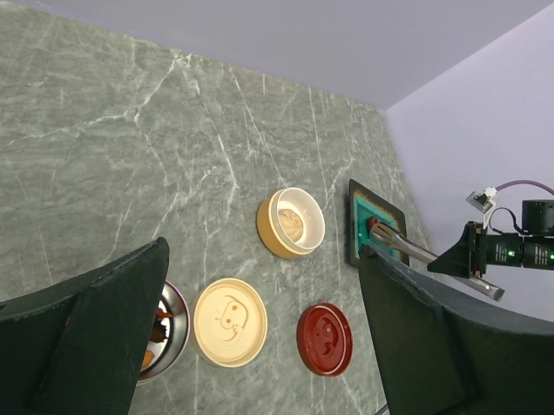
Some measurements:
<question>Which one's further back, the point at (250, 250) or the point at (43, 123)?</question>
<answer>point at (250, 250)</answer>
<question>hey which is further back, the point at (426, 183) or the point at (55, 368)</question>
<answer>point at (426, 183)</answer>
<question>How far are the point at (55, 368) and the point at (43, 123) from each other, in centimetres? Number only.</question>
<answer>43.5</answer>
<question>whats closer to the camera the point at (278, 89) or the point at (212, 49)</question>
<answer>point at (212, 49)</answer>
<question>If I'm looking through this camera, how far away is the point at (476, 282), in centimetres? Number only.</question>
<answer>62.2</answer>
